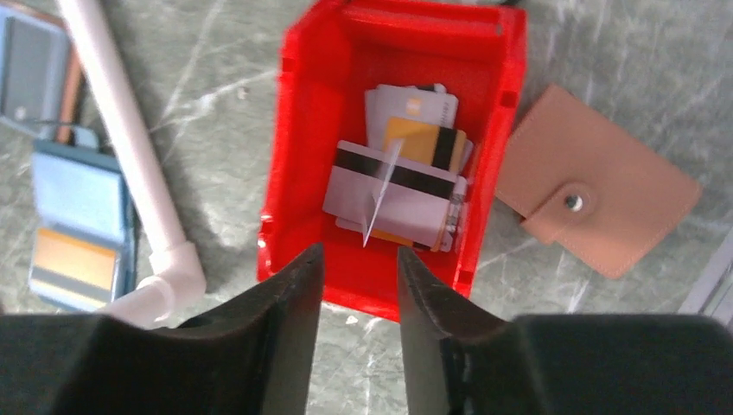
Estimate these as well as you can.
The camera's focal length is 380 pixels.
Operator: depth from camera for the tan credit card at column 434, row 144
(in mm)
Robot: 253 millimeters from the camera.
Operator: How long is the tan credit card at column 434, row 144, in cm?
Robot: Somewhere around 5.4 centimeters.
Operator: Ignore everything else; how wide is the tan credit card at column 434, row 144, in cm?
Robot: 2.6 centimeters wide.
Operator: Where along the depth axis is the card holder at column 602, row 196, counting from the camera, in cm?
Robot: That's 22.1 centimeters.
